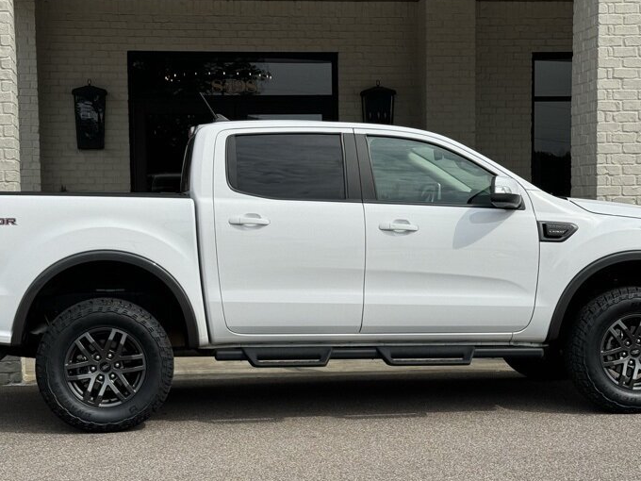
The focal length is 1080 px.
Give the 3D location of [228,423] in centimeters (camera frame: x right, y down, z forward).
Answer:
(-62, 124, 727)

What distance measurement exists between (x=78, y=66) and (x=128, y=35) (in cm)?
84

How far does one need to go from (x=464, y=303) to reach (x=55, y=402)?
276 centimetres

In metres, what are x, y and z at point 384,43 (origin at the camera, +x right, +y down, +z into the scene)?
(0.93, -2.88, 16.03)

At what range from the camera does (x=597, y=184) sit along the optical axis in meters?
9.83

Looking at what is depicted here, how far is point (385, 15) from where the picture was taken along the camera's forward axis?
16014 millimetres

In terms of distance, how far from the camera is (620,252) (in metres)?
7.42

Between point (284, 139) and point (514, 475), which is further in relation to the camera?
point (284, 139)

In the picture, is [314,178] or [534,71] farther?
[534,71]

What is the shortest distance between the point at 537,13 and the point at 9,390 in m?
10.5

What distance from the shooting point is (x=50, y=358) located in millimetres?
6782

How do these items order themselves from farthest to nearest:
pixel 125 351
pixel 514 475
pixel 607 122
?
1. pixel 607 122
2. pixel 125 351
3. pixel 514 475

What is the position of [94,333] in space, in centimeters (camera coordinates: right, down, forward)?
(-145, 60, 694)

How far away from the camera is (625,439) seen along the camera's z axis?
6.59m

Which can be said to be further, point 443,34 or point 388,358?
point 443,34

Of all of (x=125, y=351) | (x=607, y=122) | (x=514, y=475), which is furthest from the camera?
(x=607, y=122)

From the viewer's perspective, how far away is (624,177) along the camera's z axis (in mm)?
9845

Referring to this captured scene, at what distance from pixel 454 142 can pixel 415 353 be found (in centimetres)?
149

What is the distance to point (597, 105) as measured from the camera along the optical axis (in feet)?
32.4

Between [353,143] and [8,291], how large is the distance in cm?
250

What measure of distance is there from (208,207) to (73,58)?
909cm

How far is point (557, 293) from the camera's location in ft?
24.2

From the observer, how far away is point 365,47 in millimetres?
16011
